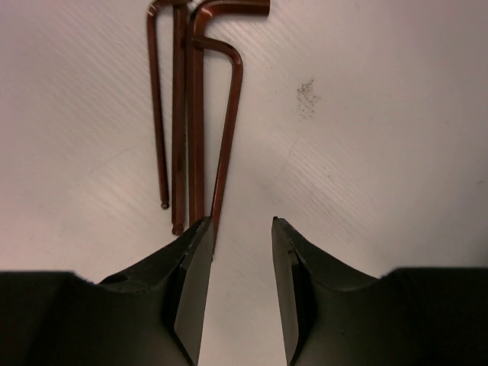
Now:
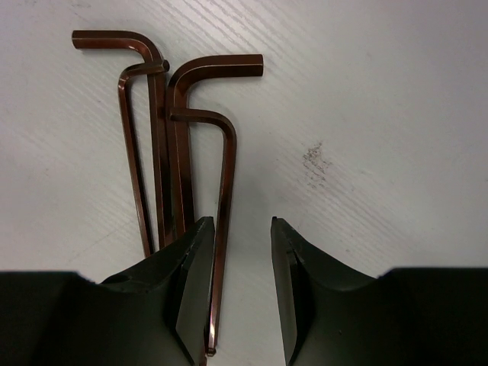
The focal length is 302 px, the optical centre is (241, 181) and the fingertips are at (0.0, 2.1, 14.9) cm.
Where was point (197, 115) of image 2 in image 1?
[212, 43]
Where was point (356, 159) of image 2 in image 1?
[341, 96]
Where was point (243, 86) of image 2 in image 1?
[251, 24]
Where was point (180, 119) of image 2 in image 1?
[198, 46]
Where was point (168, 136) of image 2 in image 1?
[186, 62]
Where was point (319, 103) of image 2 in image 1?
[314, 44]
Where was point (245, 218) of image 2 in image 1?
[245, 141]
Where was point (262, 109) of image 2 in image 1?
[266, 45]
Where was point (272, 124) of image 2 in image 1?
[273, 59]
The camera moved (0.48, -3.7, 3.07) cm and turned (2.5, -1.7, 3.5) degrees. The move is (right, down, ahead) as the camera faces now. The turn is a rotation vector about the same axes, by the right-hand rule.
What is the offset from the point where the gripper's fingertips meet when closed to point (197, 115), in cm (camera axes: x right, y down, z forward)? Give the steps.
Same point in image 1: (212, 43)
Lens distortion: small
Without the rotation = (212, 43) rotated by (-2.5, 1.7, -3.5) degrees = (214, 61)
Parallax in y = 61 - 115 = -54 px
Pixels from centre = 61 - 181 = -120 px
Depth = (focal length × move down - pixels from centre × move ahead) / parallax = (302 × (-3.7) - (-120) × 3.07) / (-54) = (-1117.4 - (-368.4)) / (-54) = -749 / (-54) = 13.9 cm
Right of the camera = (x - centre x) × depth / focal length = (197 - 241) × 13.9 / 302 = -2.0 cm
Down from the camera = (y - centre y) × depth / focal length = (115 - 181) × 13.9 / 302 = -3.0 cm
From the fingertips = (right, down, depth) - fingertips = (-2.0, -3.0, 13.9) - (0.0, 2.1, 14.9) = (-2.0, -5.1, -1.0) cm
Between the fingers? no
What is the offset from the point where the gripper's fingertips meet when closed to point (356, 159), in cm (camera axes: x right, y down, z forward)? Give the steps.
Same point in image 1: (341, 96)
Lens distortion: small
Without the rotation = (341, 96) rotated by (-2.5, 1.7, -3.5) degrees = (345, 103)
Parallax in y = 103 - 159 = -56 px
Pixels from centre = 103 - 181 = -78 px
Depth = (focal length × move down - pixels from centre × move ahead) / parallax = (302 × (-3.7) - (-78) × 3.07) / (-56) = (-1117.4 - (-239.46)) / (-56) = -877.94 / (-56) = 15.7 cm
Right of the camera = (x - centre x) × depth / focal length = (356 - 241) × 15.7 / 302 = 6.0 cm
Down from the camera = (y - centre y) × depth / focal length = (159 - 181) × 15.7 / 302 = -1.1 cm
From the fingertips = (right, down, depth) - fingertips = (6.0, -1.1, 15.7) - (0.0, 2.1, 14.9) = (6.0, -3.2, 0.8) cm
Between the fingers? no
